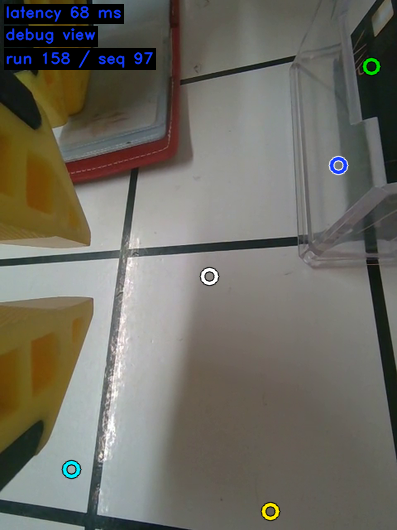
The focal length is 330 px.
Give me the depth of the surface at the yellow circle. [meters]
0.099 m.
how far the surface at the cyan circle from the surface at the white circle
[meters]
0.088 m.
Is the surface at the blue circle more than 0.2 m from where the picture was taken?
No.
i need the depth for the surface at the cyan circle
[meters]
0.119 m.
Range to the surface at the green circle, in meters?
0.117 m.
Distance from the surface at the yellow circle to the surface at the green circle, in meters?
0.153 m.
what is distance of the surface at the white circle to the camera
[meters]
0.132 m.
